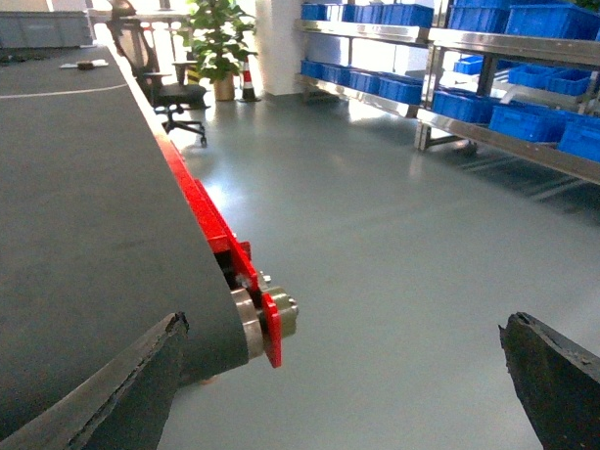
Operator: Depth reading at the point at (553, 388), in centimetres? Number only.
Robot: 7.9
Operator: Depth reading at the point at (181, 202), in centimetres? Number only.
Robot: 66.0
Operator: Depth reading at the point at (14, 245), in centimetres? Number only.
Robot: 53.9
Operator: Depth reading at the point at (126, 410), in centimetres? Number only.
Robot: 7.2
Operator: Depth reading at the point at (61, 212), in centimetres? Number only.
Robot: 62.9
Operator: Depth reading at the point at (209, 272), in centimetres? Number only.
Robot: 48.9
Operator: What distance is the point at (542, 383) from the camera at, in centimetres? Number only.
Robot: 8.2
